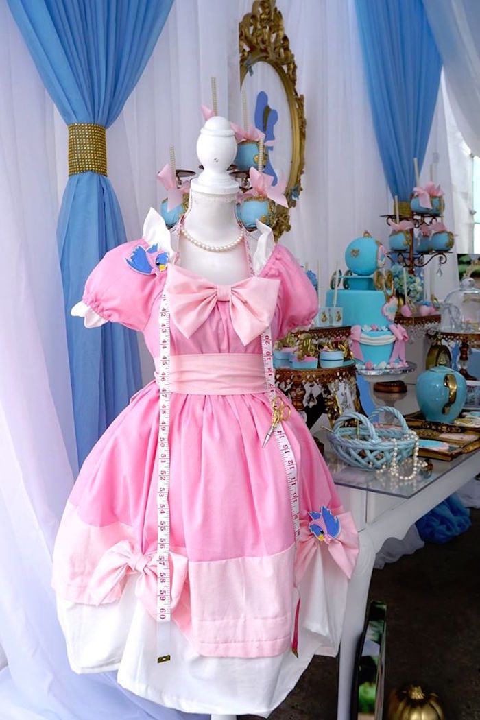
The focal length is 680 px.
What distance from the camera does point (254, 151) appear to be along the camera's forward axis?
4.81 feet

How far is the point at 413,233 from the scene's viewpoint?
2.43 m

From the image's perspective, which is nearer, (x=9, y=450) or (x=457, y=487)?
(x=9, y=450)

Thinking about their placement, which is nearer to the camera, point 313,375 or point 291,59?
point 313,375

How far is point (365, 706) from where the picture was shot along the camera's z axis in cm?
123

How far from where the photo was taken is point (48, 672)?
135 cm

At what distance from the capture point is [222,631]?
2.94 ft

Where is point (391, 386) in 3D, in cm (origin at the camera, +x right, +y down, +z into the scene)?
(50, 9, 222)

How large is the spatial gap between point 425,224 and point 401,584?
4.09 feet

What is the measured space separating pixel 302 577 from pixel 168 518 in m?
0.24

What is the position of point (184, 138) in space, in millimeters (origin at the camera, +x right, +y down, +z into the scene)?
(-134, -538, 1646)

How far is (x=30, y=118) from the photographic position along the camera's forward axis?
135 centimetres

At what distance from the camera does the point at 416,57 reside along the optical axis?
8.75 feet

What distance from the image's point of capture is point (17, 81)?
4.38ft

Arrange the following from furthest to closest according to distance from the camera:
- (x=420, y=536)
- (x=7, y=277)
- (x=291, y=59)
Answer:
(x=420, y=536) > (x=291, y=59) > (x=7, y=277)

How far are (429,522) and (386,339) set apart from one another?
0.99m

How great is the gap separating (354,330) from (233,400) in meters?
0.94

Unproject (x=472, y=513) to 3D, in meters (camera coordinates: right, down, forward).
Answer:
(0.96, 0.64, 2.81)

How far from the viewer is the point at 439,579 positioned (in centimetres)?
222

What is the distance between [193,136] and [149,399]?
89cm

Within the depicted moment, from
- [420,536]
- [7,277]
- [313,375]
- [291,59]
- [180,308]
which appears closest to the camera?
[180,308]

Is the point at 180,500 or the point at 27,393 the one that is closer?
the point at 180,500

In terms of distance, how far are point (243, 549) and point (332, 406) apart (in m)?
0.74
